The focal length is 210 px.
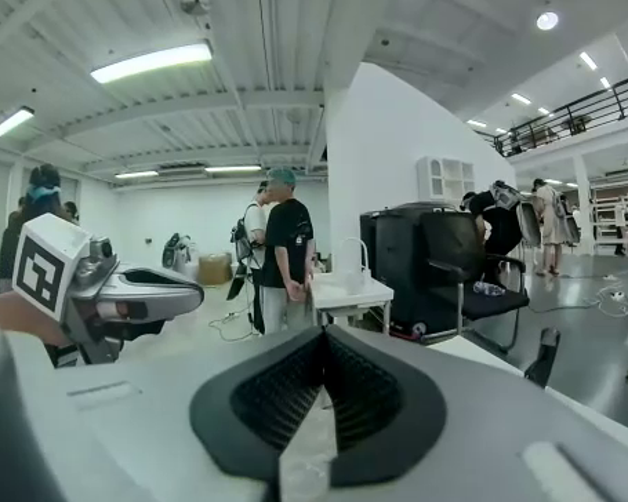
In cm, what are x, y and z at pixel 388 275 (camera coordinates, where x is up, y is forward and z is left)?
(-20.9, 167.7, -61.8)

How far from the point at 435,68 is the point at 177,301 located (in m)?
7.743

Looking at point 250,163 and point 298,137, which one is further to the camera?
point 250,163

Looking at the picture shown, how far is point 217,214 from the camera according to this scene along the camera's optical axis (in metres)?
4.863

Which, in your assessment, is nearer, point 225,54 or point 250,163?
point 225,54

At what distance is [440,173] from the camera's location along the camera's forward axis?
8.592 ft

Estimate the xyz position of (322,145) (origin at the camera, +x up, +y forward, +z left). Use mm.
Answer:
(1823, 3323, -129)

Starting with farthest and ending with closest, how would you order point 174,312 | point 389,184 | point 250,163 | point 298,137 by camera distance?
1. point 250,163
2. point 298,137
3. point 389,184
4. point 174,312

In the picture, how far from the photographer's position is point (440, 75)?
4.468 metres

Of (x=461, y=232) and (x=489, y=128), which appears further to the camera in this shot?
(x=489, y=128)

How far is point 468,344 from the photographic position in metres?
0.574

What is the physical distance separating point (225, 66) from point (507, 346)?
3.287 m

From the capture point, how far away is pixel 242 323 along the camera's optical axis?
273.7cm

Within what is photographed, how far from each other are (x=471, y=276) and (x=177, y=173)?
18.869 feet

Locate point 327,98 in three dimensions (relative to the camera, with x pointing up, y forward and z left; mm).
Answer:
(1616, 1871, -130)

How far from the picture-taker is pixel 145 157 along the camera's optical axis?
3691mm

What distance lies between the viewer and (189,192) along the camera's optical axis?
15.535 ft

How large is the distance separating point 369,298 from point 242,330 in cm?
196.7

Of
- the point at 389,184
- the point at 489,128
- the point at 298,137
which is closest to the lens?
the point at 389,184

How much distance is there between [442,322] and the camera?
1.475 meters

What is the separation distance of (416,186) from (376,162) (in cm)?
74.6

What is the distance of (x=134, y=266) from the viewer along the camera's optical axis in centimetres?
21.0

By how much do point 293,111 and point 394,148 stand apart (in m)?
1.588
